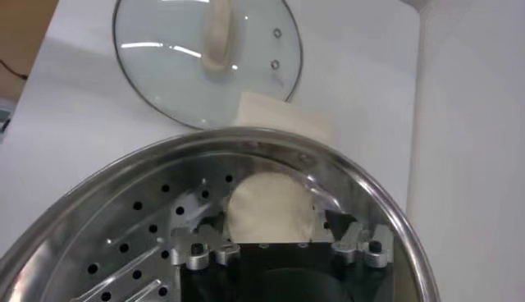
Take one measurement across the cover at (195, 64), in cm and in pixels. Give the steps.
Actual size ~ 26.9 cm
Endpoints: (122, 64), (300, 64)
Size in the image = 300 - 122 = 178 px
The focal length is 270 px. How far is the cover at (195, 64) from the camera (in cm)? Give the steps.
Depth = focal length * actual size / size in the image = 270 * 26.9 / 178 = 40.8 cm
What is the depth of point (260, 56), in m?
0.43
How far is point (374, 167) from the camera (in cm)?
45.8
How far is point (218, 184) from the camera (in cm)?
23.9
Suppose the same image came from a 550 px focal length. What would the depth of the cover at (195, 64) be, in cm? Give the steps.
Depth = focal length * actual size / size in the image = 550 * 26.9 / 178 = 83.1 cm
